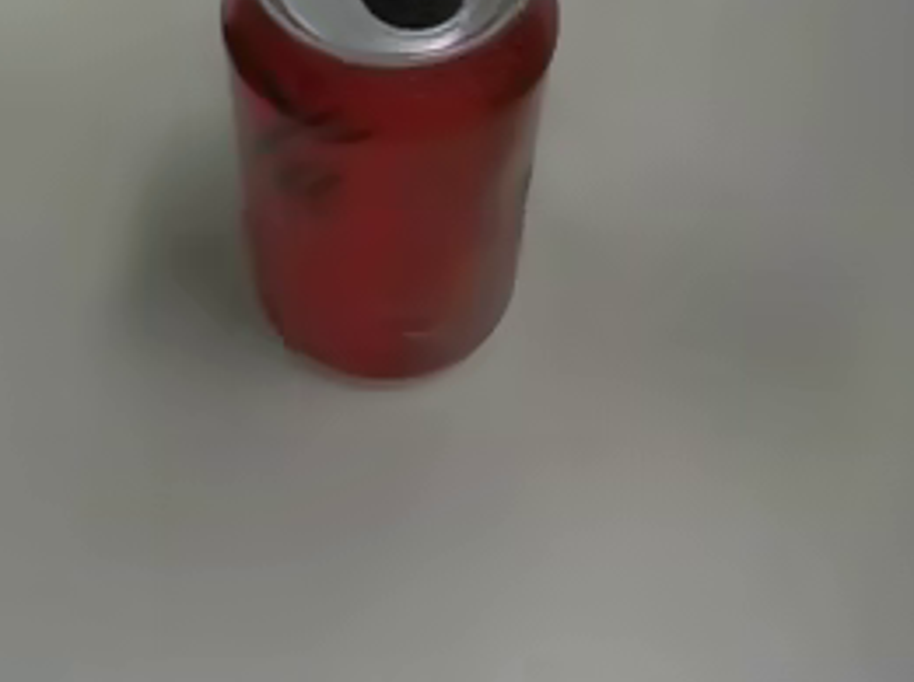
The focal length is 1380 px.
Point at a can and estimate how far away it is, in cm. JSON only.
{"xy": [393, 57], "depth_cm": 24.8}
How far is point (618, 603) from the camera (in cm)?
32.2
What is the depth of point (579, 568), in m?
0.326
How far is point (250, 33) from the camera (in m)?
0.258
